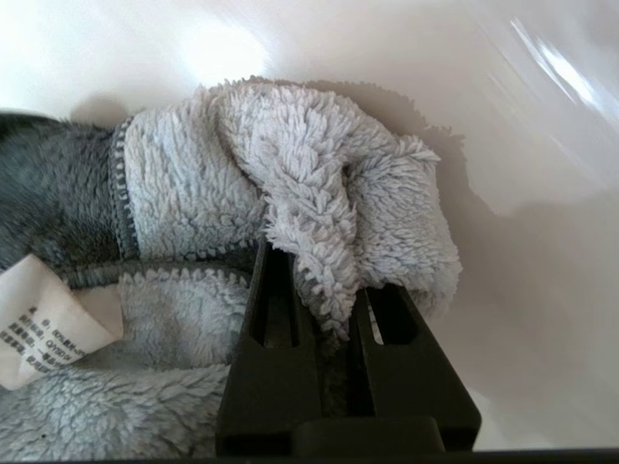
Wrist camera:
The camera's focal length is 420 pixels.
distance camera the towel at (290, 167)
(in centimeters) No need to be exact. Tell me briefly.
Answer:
I'd estimate 10cm.
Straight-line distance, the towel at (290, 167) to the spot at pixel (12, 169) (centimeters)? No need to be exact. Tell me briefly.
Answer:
Just about 8cm.
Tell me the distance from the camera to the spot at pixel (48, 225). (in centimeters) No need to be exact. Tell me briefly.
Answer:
Depth: 12cm.
